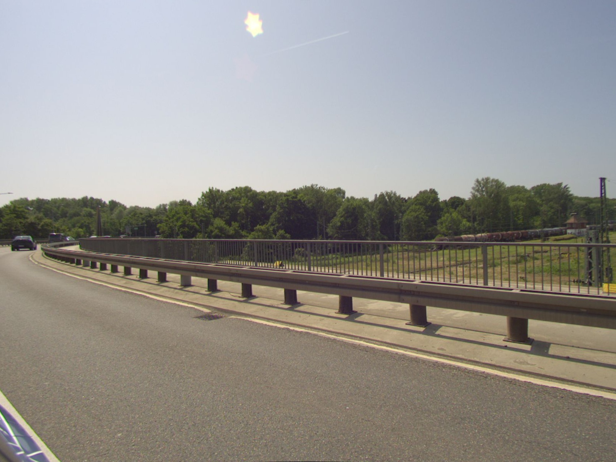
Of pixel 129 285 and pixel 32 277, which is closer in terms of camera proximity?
pixel 129 285

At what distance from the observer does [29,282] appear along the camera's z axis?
12960mm

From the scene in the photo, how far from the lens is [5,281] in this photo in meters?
13.3

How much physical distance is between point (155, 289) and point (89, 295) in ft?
5.38

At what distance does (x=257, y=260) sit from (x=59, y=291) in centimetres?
555

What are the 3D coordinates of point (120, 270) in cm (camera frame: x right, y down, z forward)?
(-735, 150, 1503)

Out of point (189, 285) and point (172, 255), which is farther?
point (172, 255)

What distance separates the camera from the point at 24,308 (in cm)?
802

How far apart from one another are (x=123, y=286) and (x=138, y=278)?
0.76 meters

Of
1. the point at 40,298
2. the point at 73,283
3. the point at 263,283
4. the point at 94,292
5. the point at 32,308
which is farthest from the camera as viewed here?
the point at 73,283

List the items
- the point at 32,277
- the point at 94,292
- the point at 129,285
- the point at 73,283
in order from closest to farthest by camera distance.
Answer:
the point at 94,292 → the point at 129,285 → the point at 73,283 → the point at 32,277

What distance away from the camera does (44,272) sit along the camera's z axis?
17.2m

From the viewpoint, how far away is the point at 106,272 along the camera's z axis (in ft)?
48.1

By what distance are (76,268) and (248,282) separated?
41.8ft

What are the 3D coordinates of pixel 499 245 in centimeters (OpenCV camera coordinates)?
(365, 26, 734)

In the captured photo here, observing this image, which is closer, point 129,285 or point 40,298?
point 40,298

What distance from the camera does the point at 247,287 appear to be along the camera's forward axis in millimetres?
9525

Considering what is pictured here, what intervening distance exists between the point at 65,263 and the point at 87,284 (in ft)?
30.8

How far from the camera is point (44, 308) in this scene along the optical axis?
812cm

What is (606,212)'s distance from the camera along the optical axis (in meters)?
48.2

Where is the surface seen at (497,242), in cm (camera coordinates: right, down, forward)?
(364, 21, 740)

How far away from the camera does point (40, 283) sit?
1271 cm

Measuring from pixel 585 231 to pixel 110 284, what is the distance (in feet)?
63.9
